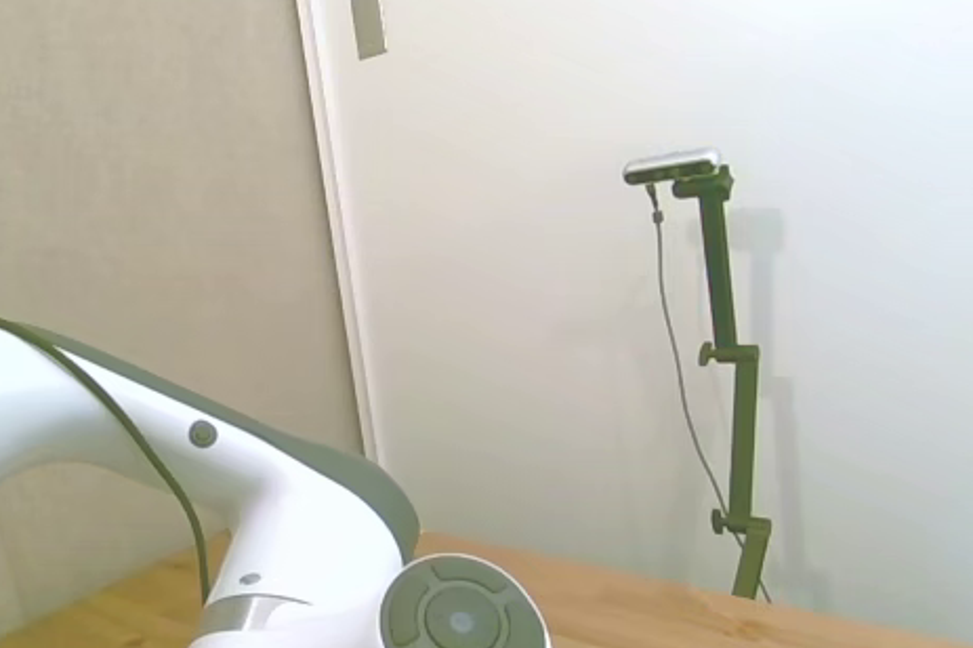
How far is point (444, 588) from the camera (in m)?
0.348
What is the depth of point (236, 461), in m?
0.423
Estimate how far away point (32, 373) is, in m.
0.362
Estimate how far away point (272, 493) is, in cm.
43.0
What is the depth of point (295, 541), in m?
0.406
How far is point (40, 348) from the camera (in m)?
0.377
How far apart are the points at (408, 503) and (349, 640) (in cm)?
12.1
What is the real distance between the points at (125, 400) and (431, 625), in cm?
18.3
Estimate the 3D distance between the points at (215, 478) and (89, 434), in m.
0.067
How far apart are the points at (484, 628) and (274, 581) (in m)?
0.109
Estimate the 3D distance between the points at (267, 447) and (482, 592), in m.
0.147
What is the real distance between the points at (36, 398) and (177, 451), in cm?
7.5
